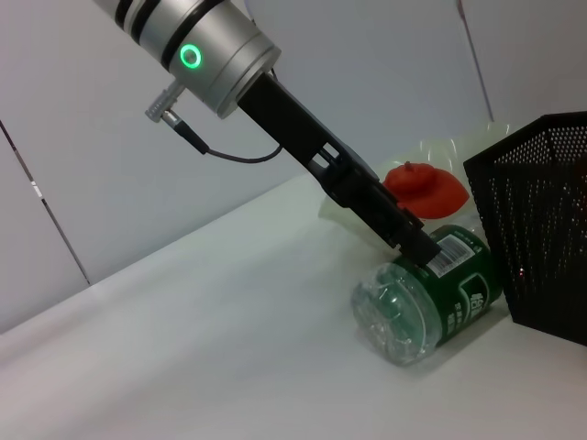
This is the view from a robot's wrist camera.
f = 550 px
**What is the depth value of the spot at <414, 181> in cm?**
48.3 cm

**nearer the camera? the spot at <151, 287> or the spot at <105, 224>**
the spot at <151, 287>

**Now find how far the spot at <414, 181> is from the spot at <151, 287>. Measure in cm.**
37.3 cm

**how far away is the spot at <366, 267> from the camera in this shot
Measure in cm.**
50.9 cm

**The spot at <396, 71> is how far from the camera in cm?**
68.6 cm

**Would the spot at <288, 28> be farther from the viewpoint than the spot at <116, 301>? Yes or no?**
yes

